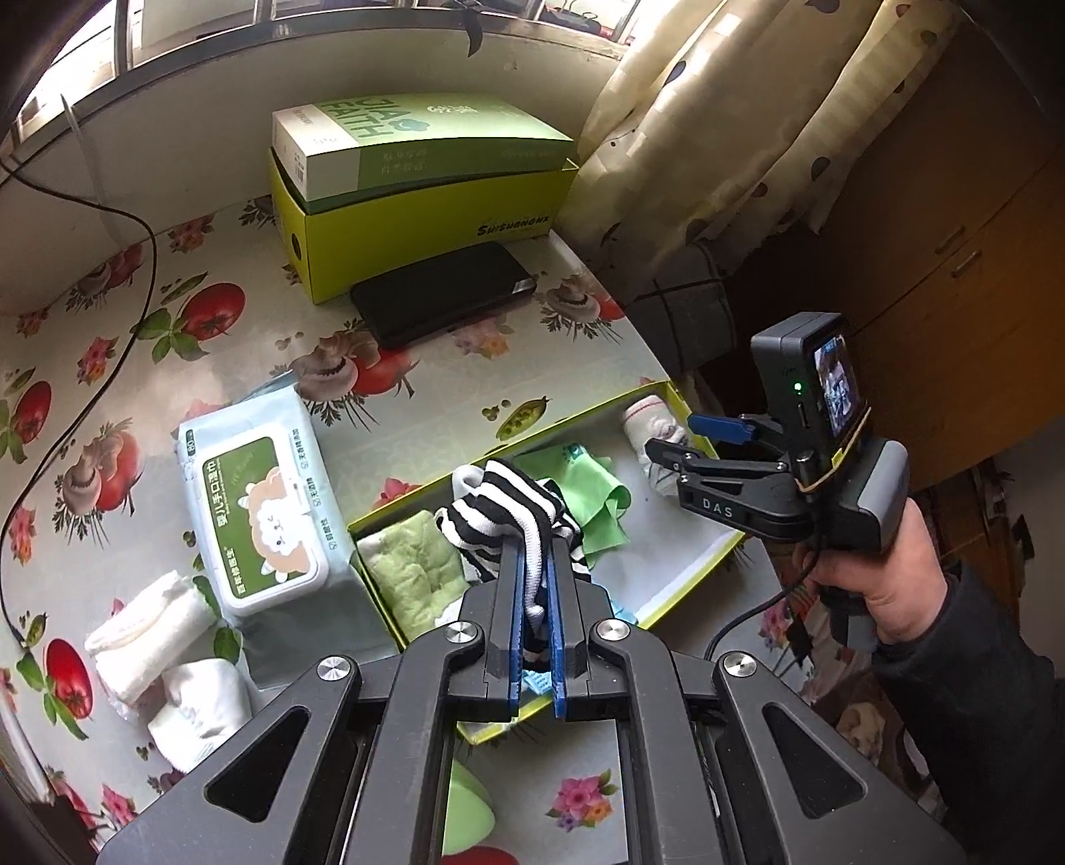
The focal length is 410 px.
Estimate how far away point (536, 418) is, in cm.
32.7
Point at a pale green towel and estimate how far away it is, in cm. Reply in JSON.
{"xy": [597, 500], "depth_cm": 28.4}
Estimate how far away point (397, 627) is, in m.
0.211
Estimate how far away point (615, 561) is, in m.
0.296
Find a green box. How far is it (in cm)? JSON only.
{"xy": [349, 244], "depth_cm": 27.1}
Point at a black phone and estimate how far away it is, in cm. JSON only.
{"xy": [405, 305], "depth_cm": 31.9}
